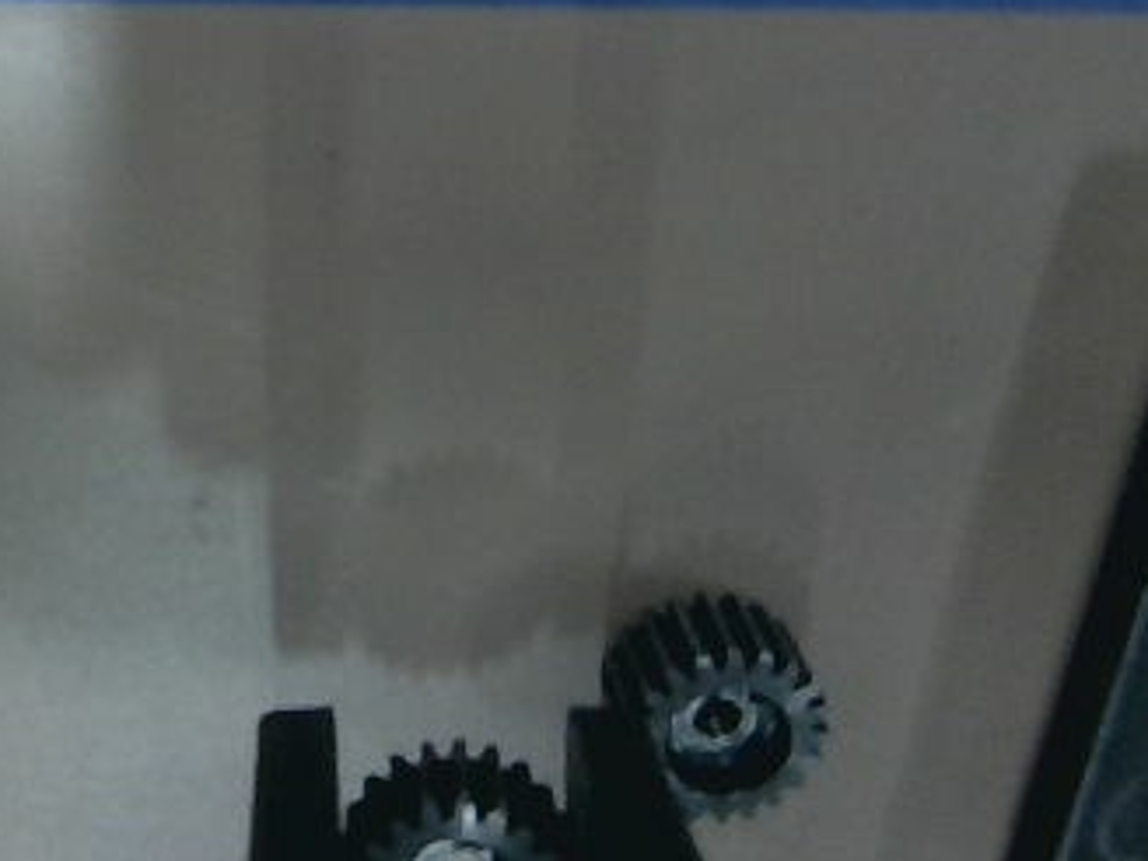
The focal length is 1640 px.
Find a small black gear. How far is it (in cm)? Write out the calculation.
Location: (708, 673)
Endpoints: (661, 608), (780, 789)
Apparent size = √((780 - 661)² + (789 - 608)²) = 217 px
Real size ≈ 2.2 cm
Distance = focal length × real size / apparent size = 1640 × 2.2 / 217 = 16.6 cm
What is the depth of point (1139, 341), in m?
0.172
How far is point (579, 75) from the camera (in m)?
0.156
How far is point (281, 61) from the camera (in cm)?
15.3
